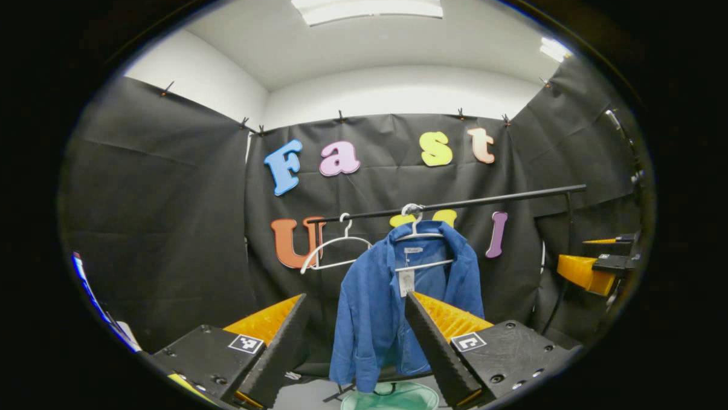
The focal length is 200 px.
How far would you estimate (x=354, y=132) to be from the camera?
3.394 ft

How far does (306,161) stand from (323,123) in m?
0.307

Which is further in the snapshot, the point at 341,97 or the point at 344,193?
the point at 341,97

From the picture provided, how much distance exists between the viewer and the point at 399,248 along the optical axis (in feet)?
1.575

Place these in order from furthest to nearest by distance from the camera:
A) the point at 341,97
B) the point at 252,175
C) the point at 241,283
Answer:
the point at 341,97 > the point at 252,175 > the point at 241,283

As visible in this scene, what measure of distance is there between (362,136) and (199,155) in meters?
0.883

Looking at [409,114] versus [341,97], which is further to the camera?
[341,97]

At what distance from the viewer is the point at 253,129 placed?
1099mm

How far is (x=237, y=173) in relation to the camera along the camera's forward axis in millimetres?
920

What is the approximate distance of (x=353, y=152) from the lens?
1.000 metres

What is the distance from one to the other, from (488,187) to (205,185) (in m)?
1.448

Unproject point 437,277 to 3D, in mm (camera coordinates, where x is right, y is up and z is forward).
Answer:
(206, -227, 476)

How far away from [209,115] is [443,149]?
4.309ft

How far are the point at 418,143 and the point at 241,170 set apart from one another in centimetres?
102.4

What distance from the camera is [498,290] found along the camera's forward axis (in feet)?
2.581

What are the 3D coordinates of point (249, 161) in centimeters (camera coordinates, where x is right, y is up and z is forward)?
(-69.7, 30.9, 100.7)

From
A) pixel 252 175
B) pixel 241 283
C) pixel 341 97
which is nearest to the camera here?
pixel 241 283

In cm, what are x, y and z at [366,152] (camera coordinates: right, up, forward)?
(1.4, 31.7, 99.8)

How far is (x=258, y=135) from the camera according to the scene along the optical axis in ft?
3.439

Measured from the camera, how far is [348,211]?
0.949 metres

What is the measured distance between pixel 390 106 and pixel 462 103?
51.9cm

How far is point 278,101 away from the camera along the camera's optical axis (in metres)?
1.592
